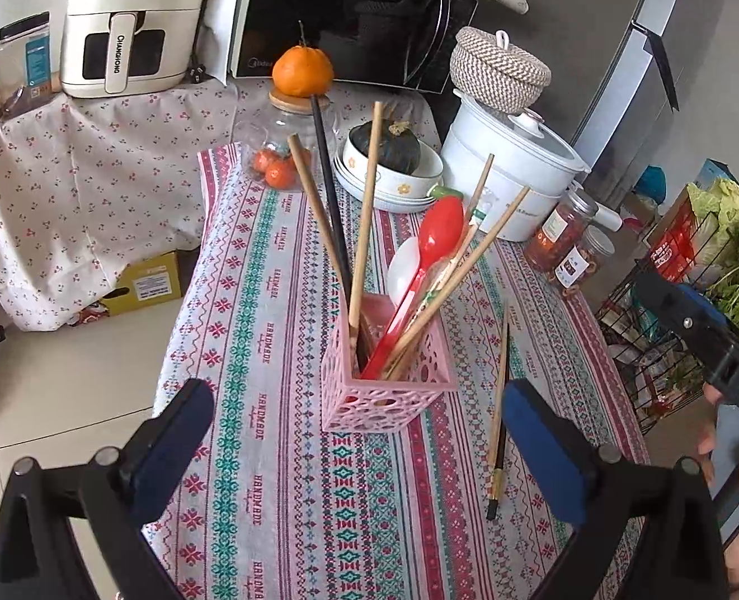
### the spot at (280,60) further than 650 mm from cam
No.

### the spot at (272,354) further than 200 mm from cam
Yes.

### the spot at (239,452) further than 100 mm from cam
Yes.

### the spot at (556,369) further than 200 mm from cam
Yes.

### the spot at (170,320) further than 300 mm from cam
Yes.

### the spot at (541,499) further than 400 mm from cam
No.

